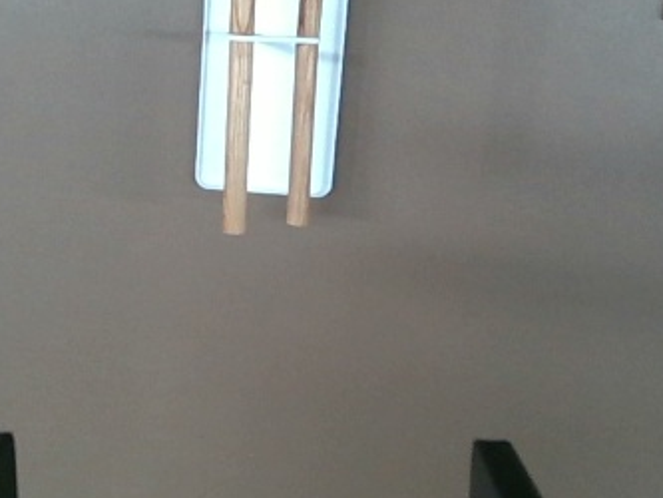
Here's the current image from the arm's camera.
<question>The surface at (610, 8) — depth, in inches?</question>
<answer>22.7 inches from the camera.</answer>
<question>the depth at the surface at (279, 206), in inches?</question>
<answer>About 24.1 inches from the camera.</answer>
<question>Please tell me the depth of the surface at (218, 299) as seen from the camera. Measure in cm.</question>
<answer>It's 63.1 centimetres away.</answer>
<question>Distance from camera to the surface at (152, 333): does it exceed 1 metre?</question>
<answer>no</answer>
